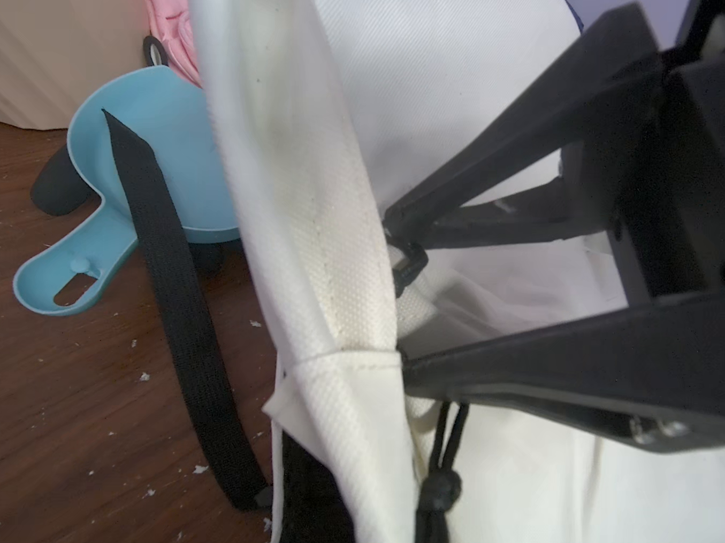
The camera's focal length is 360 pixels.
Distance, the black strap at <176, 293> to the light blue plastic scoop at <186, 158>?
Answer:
Roughly 4 inches in a straight line.
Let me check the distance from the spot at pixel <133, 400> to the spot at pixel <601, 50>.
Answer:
Close to 10 inches.
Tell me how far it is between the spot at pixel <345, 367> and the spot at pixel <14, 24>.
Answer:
That's roughly 13 inches.
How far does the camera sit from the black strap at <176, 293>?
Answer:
About 9 inches.
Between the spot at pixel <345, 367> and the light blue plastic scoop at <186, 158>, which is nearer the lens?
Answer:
The spot at pixel <345, 367> is nearer.
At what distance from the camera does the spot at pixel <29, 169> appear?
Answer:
Estimated at 12 inches.
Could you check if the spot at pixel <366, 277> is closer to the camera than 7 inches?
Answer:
yes
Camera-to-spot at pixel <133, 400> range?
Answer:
I'd say 9 inches.
